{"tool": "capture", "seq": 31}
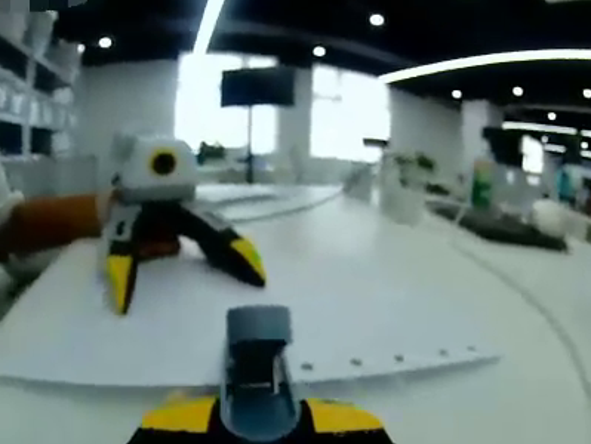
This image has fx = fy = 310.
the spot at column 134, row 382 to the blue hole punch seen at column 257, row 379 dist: 6.9 cm
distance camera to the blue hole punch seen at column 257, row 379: 11.0 cm
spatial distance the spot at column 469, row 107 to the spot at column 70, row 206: 640.8 cm
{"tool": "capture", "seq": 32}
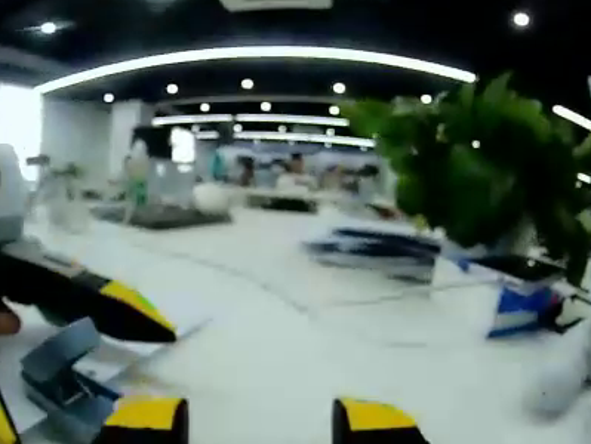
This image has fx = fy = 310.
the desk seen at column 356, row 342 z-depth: 22.1 cm
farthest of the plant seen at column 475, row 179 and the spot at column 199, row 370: the plant seen at column 475, row 179
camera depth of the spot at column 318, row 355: 19.9 cm
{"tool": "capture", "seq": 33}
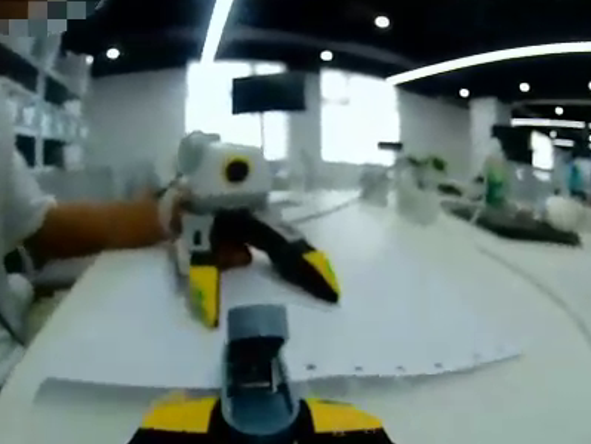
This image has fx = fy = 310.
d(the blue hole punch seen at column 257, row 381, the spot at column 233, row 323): 2.5 cm
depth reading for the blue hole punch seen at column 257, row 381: 11.1 cm
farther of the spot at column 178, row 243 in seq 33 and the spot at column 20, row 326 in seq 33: the spot at column 20, row 326 in seq 33
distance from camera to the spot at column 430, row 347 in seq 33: 17.5 cm
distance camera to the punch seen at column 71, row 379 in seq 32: 10.6 cm
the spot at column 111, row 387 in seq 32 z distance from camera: 13.3 cm
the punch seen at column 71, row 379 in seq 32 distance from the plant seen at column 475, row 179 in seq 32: 34.5 cm
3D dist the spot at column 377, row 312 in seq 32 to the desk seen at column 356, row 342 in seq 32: 6.9 cm
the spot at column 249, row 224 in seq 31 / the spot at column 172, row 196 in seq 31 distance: 22.3 cm
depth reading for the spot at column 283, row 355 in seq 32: 19.6 cm
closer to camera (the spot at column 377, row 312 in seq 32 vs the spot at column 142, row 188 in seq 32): the spot at column 377, row 312 in seq 32
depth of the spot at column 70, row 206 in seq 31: 34.7 cm
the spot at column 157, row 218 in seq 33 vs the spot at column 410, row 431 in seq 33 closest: the spot at column 410, row 431 in seq 33
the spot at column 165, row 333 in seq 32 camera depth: 14.5 cm
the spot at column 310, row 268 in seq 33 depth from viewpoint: 25.7 cm
